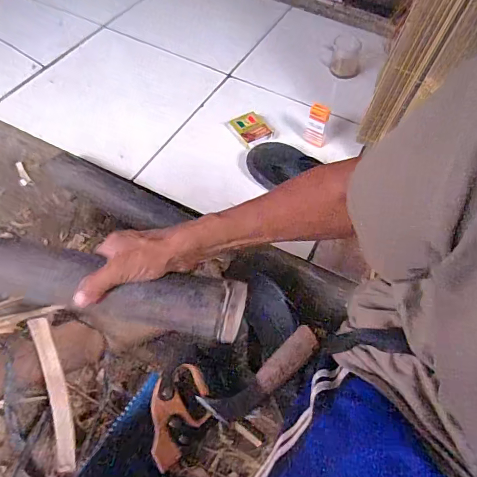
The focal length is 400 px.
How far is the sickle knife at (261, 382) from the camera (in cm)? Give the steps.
Edges: (210, 414), (317, 339)
Physical size parallel to the image plane: about 20.8 cm
Apparent size = sqrt((317 - 210)^2 + (414 - 339)^2) = 131 px
Distance from the camera = focal length * physical size / apparent size = 400 * 20.8 / 131 = 63.5 cm
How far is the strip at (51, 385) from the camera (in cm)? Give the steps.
Edges: (40, 317), (70, 475)
Physical size parallel to the image plane: about 22.9 cm
Apparent size = sqrt((70 - 40)^2 + (475 - 317)^2) = 161 px
Distance from the camera = focal length * physical size / apparent size = 400 * 22.9 / 161 = 56.9 cm
